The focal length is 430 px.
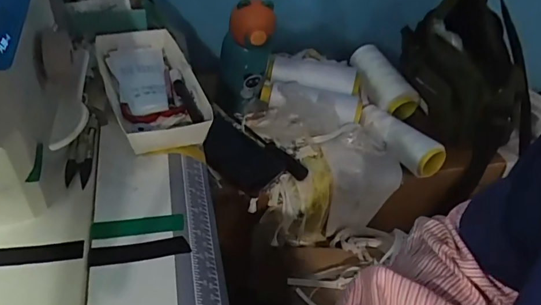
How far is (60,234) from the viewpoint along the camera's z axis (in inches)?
13.88

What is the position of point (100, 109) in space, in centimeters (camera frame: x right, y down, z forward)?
(-19.0, -4.8, 47.4)

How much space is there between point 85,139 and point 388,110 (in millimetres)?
569

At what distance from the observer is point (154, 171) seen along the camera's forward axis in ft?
1.363

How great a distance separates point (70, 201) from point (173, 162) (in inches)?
4.08

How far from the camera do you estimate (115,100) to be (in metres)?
0.461

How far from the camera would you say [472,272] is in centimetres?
32.2

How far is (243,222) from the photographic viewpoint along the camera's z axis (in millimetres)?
680

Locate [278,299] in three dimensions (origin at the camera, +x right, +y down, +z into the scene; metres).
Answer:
(0.014, 0.249, 0.727)

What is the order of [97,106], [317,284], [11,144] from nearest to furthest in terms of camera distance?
[11,144] → [97,106] → [317,284]

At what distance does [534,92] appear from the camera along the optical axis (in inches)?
31.74

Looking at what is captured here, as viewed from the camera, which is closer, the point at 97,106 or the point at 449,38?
the point at 97,106

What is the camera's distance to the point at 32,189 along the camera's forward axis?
33.6cm

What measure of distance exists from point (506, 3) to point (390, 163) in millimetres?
327

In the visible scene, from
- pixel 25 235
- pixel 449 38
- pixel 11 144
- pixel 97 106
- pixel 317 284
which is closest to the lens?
pixel 11 144

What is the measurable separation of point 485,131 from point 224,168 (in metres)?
0.435

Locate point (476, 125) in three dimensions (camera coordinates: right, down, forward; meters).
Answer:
(0.335, -0.044, 0.711)

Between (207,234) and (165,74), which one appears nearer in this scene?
(207,234)

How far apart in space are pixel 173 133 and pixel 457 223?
27.1 centimetres

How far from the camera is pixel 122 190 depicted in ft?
1.289

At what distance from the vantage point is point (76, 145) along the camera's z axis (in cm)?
43.1

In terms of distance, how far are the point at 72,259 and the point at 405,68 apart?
69.3 cm

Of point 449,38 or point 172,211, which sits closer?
point 172,211
